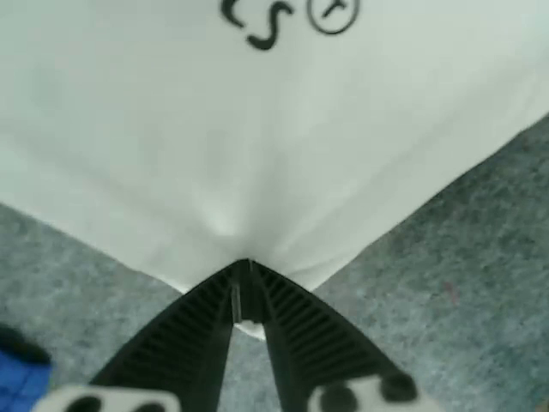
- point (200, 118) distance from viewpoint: 10.7 cm
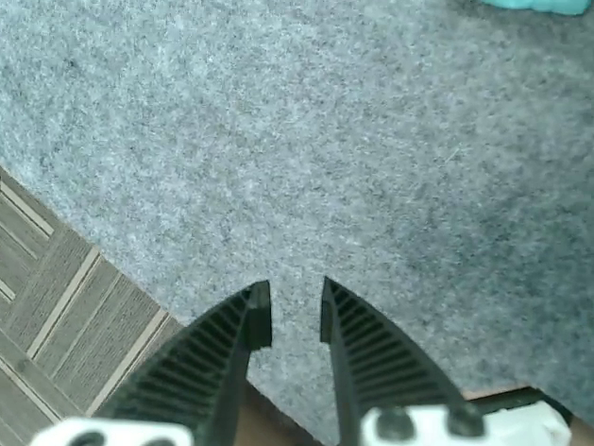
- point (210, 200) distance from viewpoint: 21.4 cm
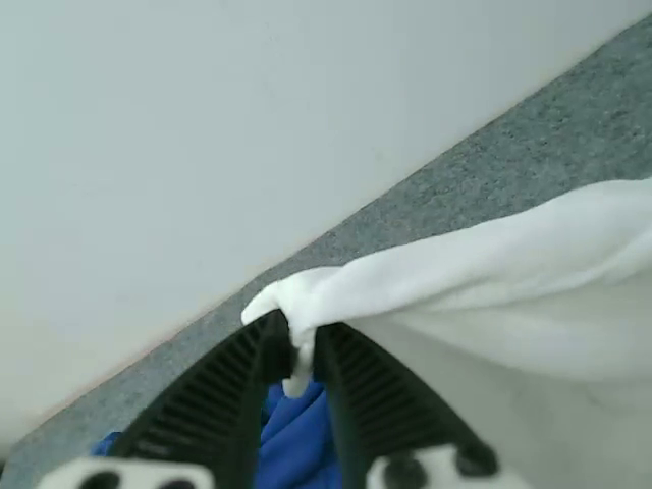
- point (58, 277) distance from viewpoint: 45.3 cm
